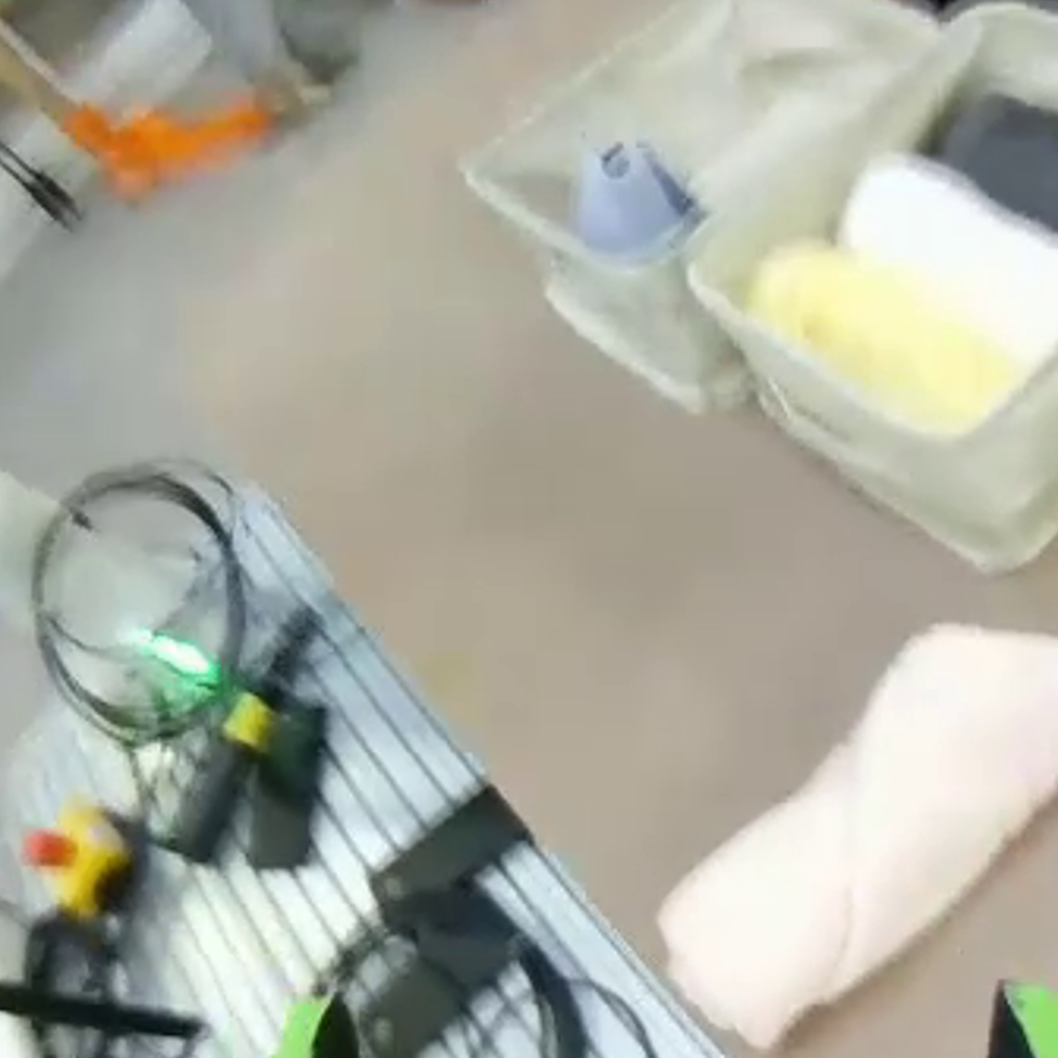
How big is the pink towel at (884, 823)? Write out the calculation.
True span ≈ 23.7 cm
Endpoints: (707, 1011), (1057, 640)
Span in the image = sqrt((1057 - 707)^2 + (1011 - 640)^2) = 510 px
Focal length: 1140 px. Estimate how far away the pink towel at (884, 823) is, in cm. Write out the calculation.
Distance from the camera = focal length * true span / span in the image = 1140 * 23.7 / 510 = 53.0 cm
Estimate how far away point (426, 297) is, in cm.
90.3
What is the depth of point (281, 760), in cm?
95.0
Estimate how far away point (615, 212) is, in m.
0.609
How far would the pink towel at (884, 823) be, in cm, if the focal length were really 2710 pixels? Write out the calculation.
Distance from the camera = focal length * true span / span in the image = 2710 * 23.7 / 510 = 125.9 cm
